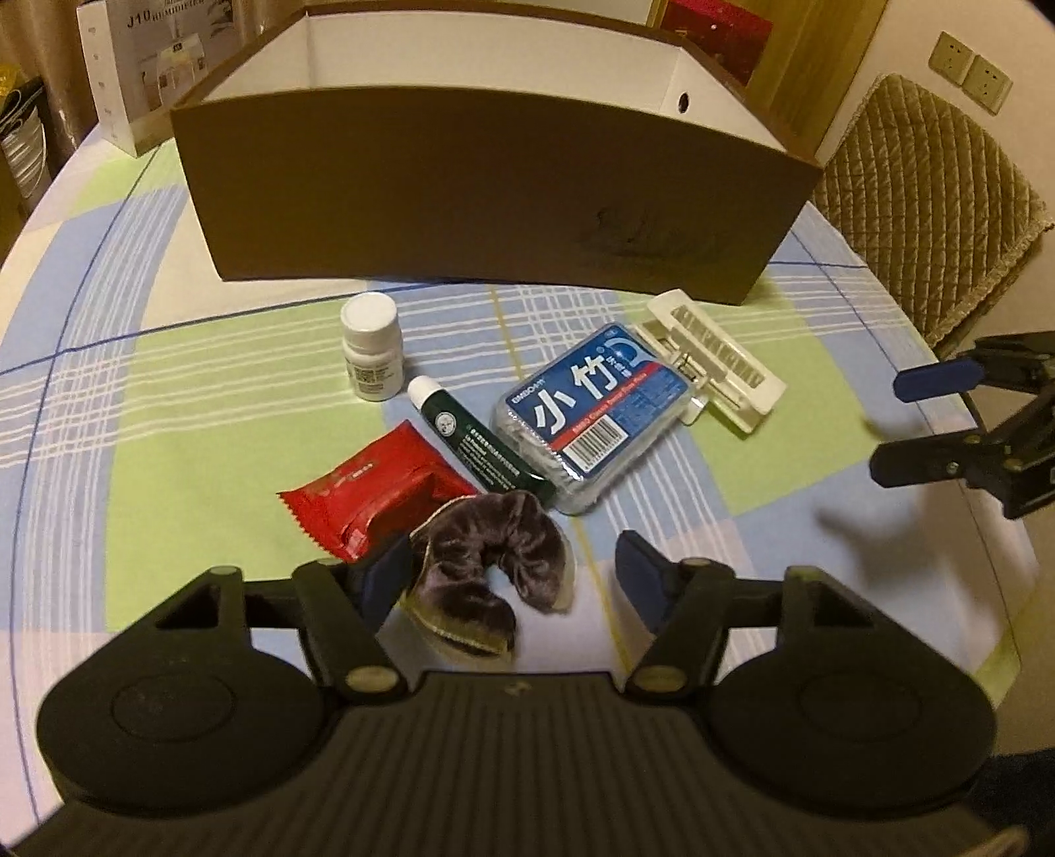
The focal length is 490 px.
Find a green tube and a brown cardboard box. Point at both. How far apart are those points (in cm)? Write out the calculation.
Green tube: pixel (492, 462), depth ~ 20.1 cm
Brown cardboard box: pixel (467, 141), depth ~ 19.7 cm
Difference in the image plane ~ 14.4 cm
Depth difference = 20.1 - 19.7 = 0.4 cm
Distance = sqrt(difference in the image plane**2 + depth difference**2) = sqrt(14.4**2 + 0.4**2) = 14.4 cm
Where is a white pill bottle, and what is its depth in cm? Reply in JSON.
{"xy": [371, 331], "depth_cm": 19.2}
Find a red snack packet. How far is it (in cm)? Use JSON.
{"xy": [397, 480], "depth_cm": 17.7}
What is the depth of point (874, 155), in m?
0.622
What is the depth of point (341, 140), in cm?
18.8
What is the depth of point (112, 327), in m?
0.222
